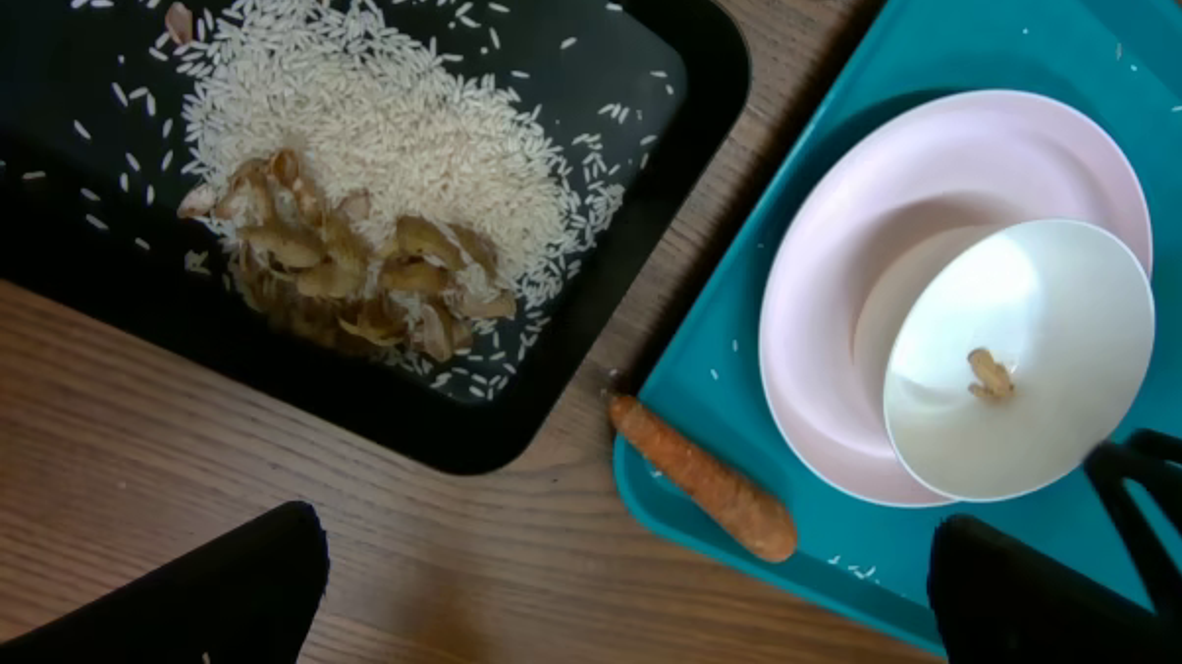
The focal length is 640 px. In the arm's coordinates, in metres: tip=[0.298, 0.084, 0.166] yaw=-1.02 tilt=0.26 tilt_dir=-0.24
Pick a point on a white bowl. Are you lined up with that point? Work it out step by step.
White bowl: pixel (1041, 299)
Where the gripper would land: (547, 281)
Offset right in the image: about 0.221 m
Offset up in the image: about -0.011 m
Image right, in the arm's axes = (cos(yaw), sin(yaw)) = (cos(-1.02), sin(-1.02)) = (0.523, -0.852)
Image up, in the arm's axes = (-sin(yaw), cos(yaw)) = (0.852, 0.523)
Move = offset right * image right + offset up * image up = 0.221 * (0.523, -0.852) + (-0.011) * (0.852, 0.523) = (0.106, -0.194) m
Target = tip + move = (0.298, 0.084) + (0.106, -0.194) = (0.404, -0.110) m
Length of the move = sqrt(0.106^2 + (-0.194)^2) = 0.221 m
Lined up (within 0.02 m)? 0.221 >= 0.02, so no
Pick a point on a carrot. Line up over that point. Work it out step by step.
Carrot: pixel (749, 513)
Where the gripper would land: (547, 281)
Offset right in the image: about 0.082 m
Offset up in the image: about -0.098 m
Image right, in the arm's axes = (cos(yaw), sin(yaw)) = (cos(-1.02), sin(-1.02)) = (0.523, -0.852)
Image up, in the arm's axes = (-sin(yaw), cos(yaw)) = (0.852, 0.523)
Move = offset right * image right + offset up * image up = 0.082 * (0.523, -0.852) + (-0.098) * (0.852, 0.523) = (-0.041, -0.121) m
Target = tip + move = (0.298, 0.084) + (-0.041, -0.121) = (0.257, -0.037) m
Length of the move = sqrt((-0.041)^2 + (-0.121)^2) = 0.128 m
Lined up before moving (within 0.02 m)? 0.128 >= 0.02, so no
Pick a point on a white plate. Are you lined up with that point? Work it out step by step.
White plate: pixel (992, 156)
Where the gripper would land: (547, 281)
Offset right in the image: about 0.185 m
Offset up in the image: about 0.052 m
Image right, in the arm's axes = (cos(yaw), sin(yaw)) = (cos(-1.02), sin(-1.02)) = (0.523, -0.852)
Image up, in the arm's axes = (-sin(yaw), cos(yaw)) = (0.852, 0.523)
Move = offset right * image right + offset up * image up = 0.185 * (0.523, -0.852) + 0.052 * (0.852, 0.523) = (0.141, -0.130) m
Target = tip + move = (0.298, 0.084) + (0.141, -0.130) = (0.439, -0.046) m
Length of the move = sqrt(0.141^2 + (-0.130)^2) = 0.192 m
Lined up (within 0.02 m)? 0.192 >= 0.02, so no
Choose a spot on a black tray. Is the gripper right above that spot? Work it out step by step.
Black tray: pixel (81, 264)
Where the gripper would land: (547, 281)
Offset right in the image: about -0.162 m
Offset up in the image: about 0.014 m
Image right, in the arm's axes = (cos(yaw), sin(yaw)) = (cos(-1.02), sin(-1.02)) = (0.523, -0.852)
Image up, in the arm's axes = (-sin(yaw), cos(yaw)) = (0.852, 0.523)
Move = offset right * image right + offset up * image up = -0.162 * (0.523, -0.852) + 0.014 * (0.852, 0.523) = (-0.073, 0.145) m
Target = tip + move = (0.298, 0.084) + (-0.073, 0.145) = (0.225, 0.229) m
Length of the move = sqrt((-0.073)^2 + 0.145^2) = 0.162 m
Lined up (within 0.02 m)? 0.162 >= 0.02, so no
